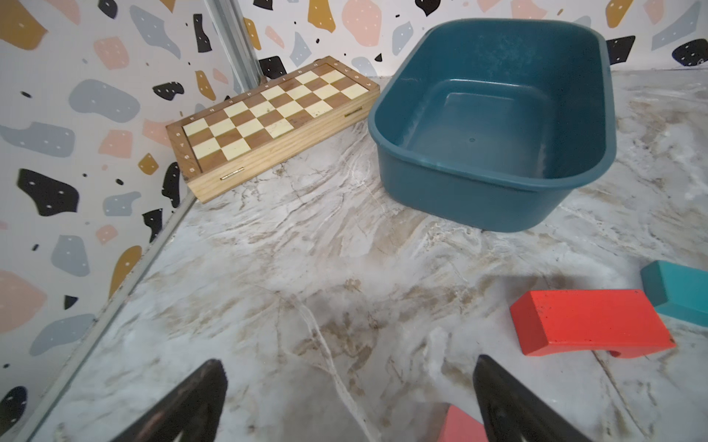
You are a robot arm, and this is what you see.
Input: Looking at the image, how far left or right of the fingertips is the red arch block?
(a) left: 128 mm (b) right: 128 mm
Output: b
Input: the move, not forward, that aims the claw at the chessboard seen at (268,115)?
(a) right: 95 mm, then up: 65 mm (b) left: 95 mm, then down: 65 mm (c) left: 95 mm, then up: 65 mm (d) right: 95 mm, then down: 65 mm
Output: c
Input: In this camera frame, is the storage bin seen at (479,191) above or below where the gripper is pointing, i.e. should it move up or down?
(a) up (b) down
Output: a
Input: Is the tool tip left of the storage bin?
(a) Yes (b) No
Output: a
